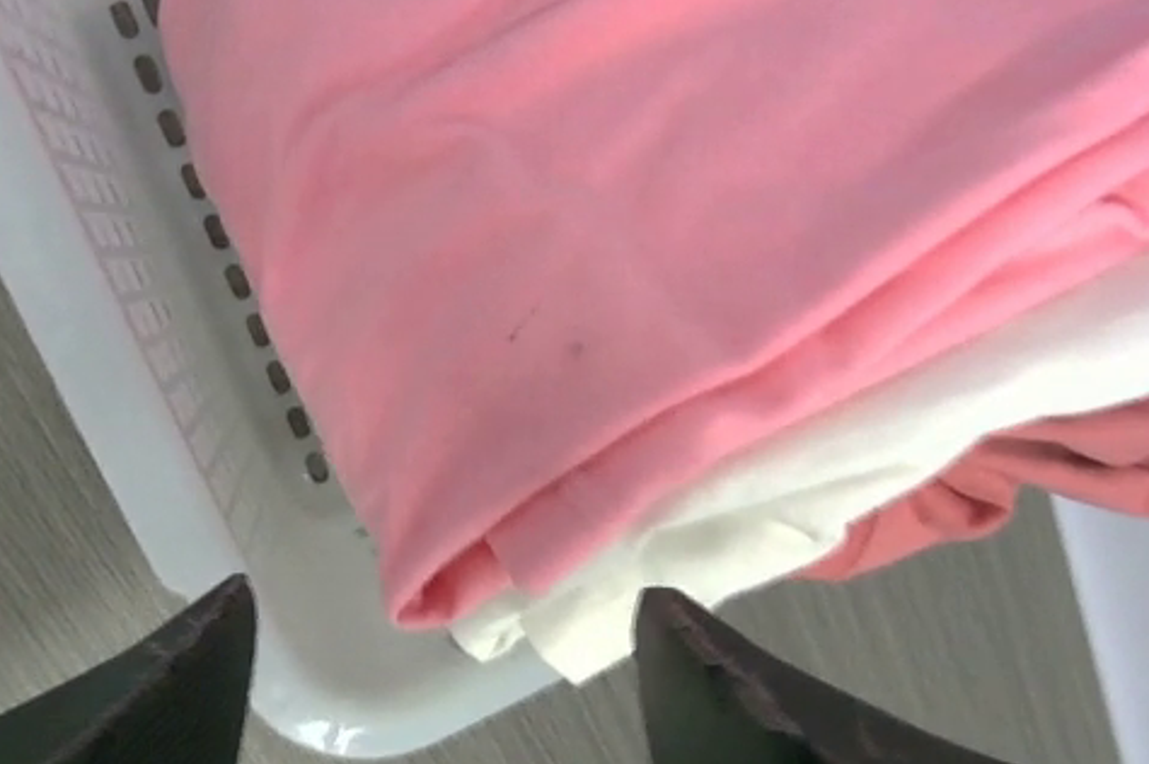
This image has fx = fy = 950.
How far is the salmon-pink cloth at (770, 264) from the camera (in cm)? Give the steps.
True size ≈ 18.2 cm
Endpoints: (247, 264), (1111, 264)
Size in pixels = 1111 − 247 = 864 px
Distance = focal length × true size ÷ size in pixels = 950 × 18.2 ÷ 864 = 20.0 cm
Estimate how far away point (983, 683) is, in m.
0.453
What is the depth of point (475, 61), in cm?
20.8
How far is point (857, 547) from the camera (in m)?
0.258
